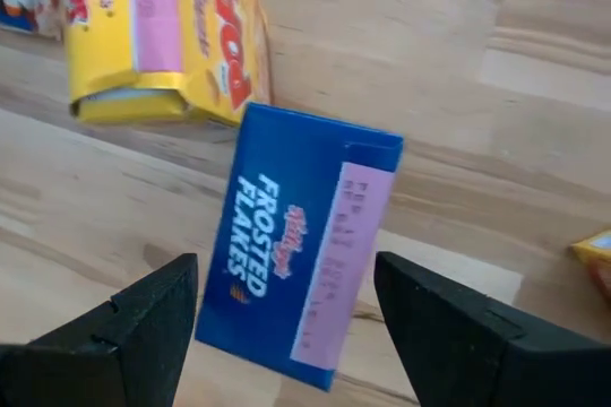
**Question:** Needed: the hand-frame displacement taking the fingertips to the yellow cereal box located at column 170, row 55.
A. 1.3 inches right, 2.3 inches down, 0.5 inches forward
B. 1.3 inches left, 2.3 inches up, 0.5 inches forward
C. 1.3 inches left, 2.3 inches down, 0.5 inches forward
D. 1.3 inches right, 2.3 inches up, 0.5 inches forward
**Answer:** B

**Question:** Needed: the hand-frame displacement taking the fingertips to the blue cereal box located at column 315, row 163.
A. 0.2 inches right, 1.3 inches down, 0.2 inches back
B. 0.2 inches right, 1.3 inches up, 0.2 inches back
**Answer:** B

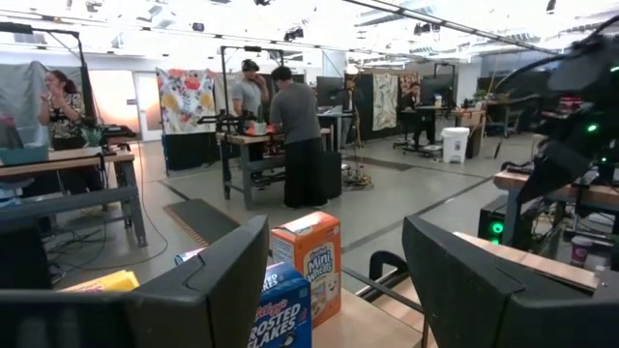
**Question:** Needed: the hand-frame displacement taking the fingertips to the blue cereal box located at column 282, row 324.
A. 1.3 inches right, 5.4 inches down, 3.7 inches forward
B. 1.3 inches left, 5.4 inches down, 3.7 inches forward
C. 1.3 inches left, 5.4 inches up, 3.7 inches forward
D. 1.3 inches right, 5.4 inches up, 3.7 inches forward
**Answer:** B

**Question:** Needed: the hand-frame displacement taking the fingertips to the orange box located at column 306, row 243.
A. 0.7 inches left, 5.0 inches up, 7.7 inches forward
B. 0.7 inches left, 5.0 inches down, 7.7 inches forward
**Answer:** B

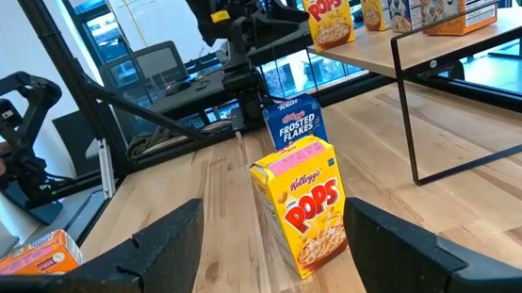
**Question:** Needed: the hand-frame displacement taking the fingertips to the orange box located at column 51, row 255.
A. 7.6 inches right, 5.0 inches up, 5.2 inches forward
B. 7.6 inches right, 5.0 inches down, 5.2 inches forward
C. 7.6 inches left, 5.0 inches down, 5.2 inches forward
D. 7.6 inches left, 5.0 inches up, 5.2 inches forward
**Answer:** C

